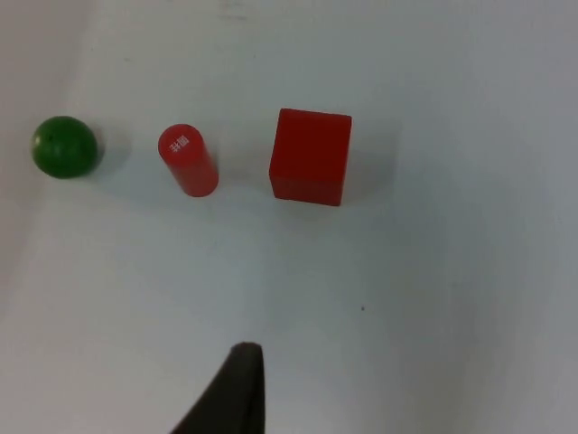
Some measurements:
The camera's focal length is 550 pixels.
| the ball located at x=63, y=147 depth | 14.9 in. |
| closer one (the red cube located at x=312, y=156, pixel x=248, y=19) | The red cube located at x=312, y=156. |
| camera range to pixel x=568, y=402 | 13.5 in. |
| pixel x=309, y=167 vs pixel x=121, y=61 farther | Pixel x=121, y=61. |
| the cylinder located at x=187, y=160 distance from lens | 13.6 in. |
